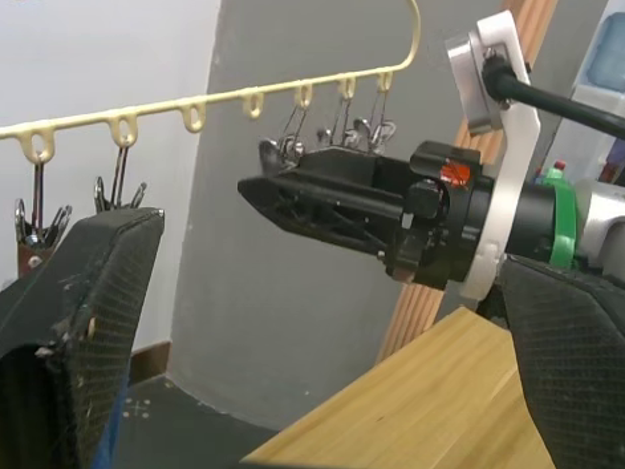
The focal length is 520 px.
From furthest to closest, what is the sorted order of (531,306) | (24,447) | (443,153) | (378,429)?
(378,429), (443,153), (531,306), (24,447)

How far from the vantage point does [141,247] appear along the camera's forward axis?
0.087 meters

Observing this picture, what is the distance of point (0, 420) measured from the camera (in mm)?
58

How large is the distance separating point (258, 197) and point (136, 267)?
0.451 ft

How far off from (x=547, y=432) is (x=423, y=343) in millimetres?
511

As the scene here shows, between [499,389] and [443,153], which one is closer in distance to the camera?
[443,153]

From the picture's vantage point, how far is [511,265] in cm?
11.0

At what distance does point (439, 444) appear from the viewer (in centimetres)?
45.8

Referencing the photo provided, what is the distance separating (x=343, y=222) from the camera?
0.705 feet

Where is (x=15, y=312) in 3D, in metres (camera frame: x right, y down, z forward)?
(-0.037, 0.010, 0.062)

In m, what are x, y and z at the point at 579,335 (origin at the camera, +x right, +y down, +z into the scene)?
(0.041, 0.015, 0.081)

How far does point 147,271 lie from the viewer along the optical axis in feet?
0.310

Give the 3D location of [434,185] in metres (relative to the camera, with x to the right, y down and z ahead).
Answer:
(0.048, -0.019, 0.208)

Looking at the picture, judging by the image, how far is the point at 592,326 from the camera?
0.256 ft

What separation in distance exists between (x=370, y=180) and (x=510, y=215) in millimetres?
60

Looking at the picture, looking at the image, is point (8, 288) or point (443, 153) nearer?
point (8, 288)

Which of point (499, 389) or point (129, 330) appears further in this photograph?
point (499, 389)

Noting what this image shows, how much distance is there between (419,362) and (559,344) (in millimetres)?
486

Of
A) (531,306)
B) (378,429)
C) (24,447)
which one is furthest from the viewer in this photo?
(378,429)

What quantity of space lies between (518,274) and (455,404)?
17.00 inches

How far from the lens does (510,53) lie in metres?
0.198

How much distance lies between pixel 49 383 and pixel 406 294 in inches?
24.01

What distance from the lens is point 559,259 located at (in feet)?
0.679
